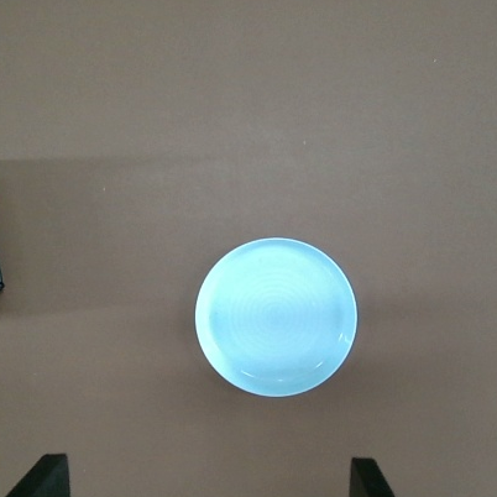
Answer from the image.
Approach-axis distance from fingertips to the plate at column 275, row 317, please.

0.403 metres

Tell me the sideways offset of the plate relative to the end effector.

0.048 metres to the right

